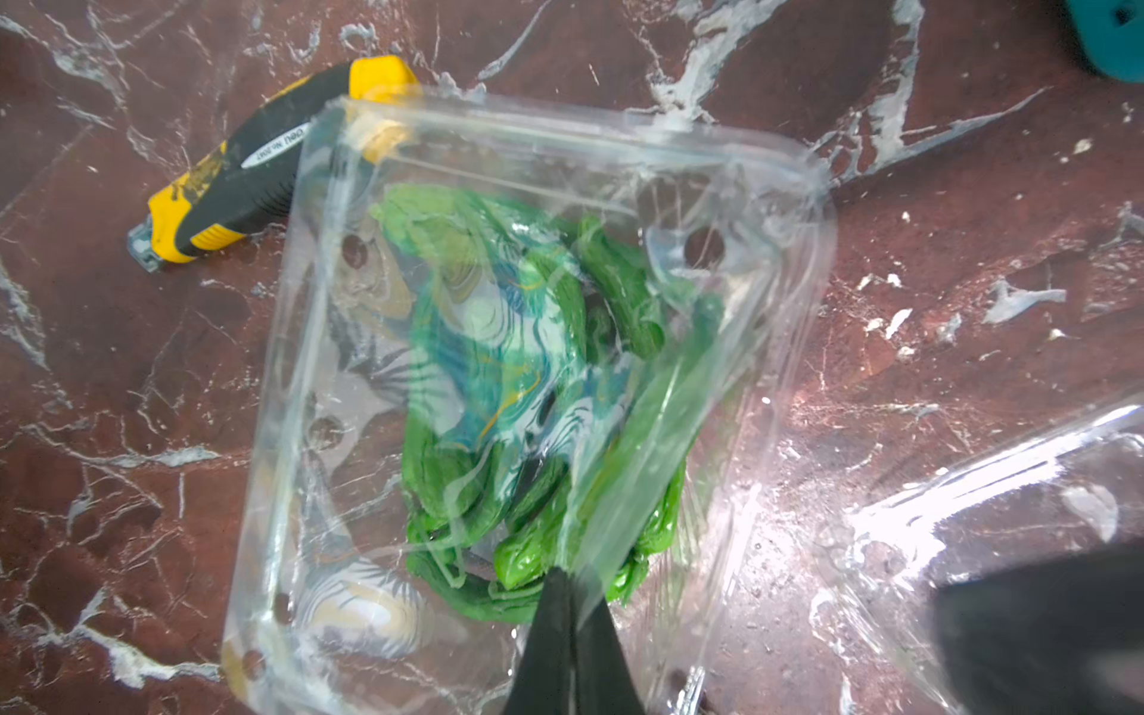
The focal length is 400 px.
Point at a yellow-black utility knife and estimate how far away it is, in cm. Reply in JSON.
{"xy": [232, 195], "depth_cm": 16.1}
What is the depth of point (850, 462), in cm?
15.3
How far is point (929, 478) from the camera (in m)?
0.149
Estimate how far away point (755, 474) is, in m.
0.158
